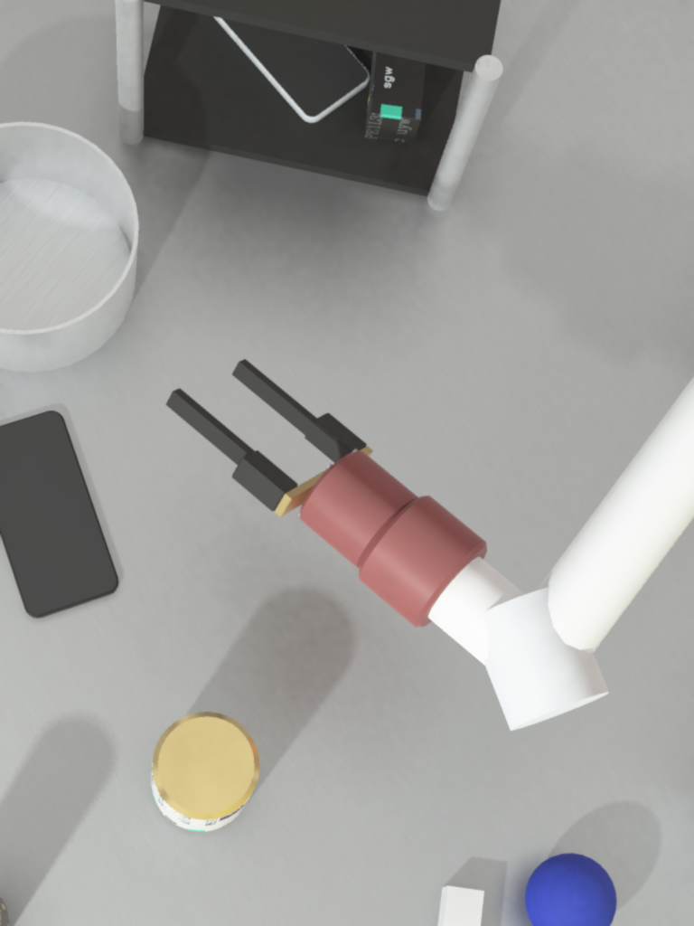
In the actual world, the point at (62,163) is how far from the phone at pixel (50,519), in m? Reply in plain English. Around 0.28 m.
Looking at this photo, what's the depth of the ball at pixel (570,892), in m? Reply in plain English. I'd say 1.32 m.
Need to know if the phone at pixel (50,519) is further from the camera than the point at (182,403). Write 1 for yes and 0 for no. 1
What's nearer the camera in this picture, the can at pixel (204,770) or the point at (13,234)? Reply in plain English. Going with the can at pixel (204,770).
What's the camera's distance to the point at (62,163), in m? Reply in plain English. About 1.45 m from the camera.
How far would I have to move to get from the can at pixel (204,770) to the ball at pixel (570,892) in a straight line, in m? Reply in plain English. Looks like 0.28 m.
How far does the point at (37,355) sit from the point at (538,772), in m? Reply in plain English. Close to 0.49 m.
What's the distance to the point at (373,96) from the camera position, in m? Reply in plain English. Around 1.48 m.
